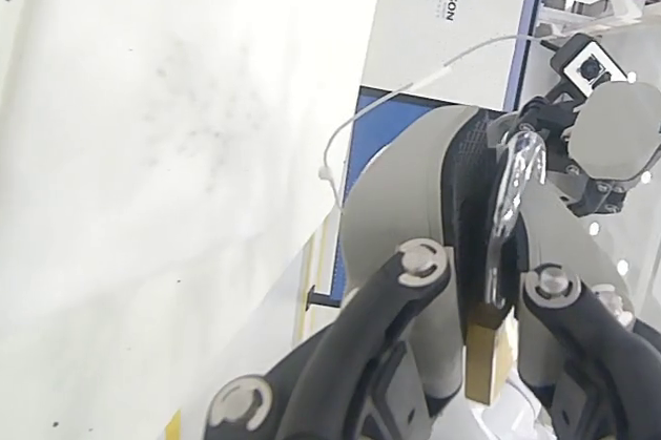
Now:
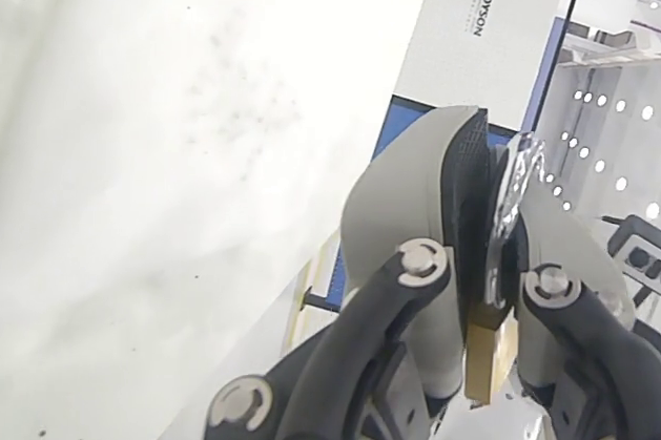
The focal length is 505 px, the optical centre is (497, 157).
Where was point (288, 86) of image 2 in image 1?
[243, 100]
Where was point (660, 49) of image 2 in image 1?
[637, 14]
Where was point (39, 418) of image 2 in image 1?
[51, 411]
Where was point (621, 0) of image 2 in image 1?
out of view
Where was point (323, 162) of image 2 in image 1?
[293, 164]
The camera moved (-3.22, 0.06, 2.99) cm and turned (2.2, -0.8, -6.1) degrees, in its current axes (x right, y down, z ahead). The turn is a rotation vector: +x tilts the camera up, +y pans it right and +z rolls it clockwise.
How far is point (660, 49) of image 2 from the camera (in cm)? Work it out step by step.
Same point in image 1: (637, 14)
Lens distortion: small
With the camera's turn undone = (637, 14) rotated by (-2.2, 0.8, 6.1) degrees = (657, 50)
Shift in x = 657 - 660 = -3 px, too small to triangulate
Depth by eye ≈ 658.1 cm
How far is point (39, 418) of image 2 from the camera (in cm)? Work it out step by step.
Same point in image 1: (51, 411)
Lens distortion: too large to triangulate
Depth by eye ≈ 16.8 cm
